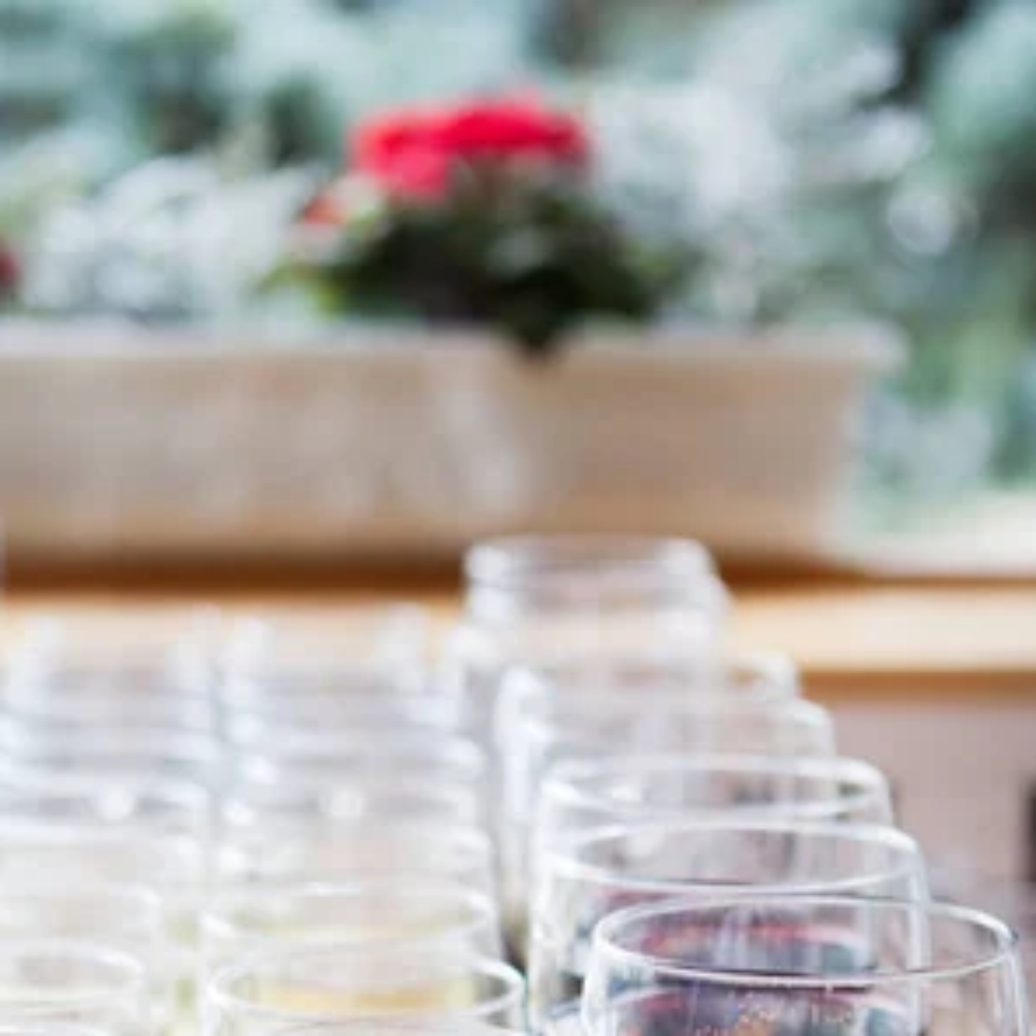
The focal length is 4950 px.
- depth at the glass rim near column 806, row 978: 33 in
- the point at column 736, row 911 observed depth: 36 in
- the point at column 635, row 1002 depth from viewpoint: 34 in
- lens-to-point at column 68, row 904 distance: 40 in
